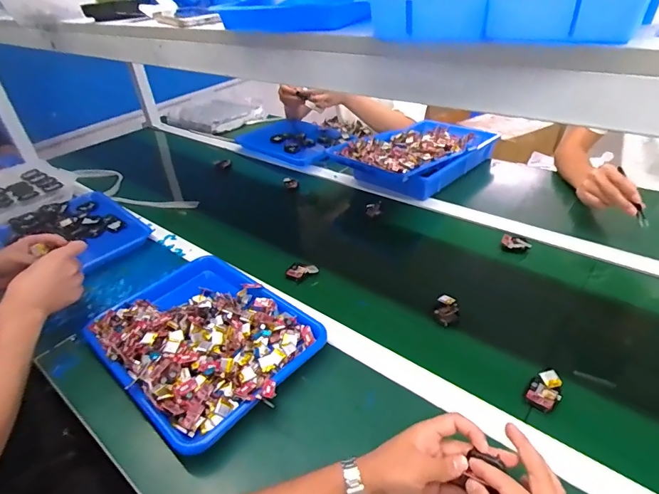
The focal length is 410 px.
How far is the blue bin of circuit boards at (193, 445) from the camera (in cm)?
64.4
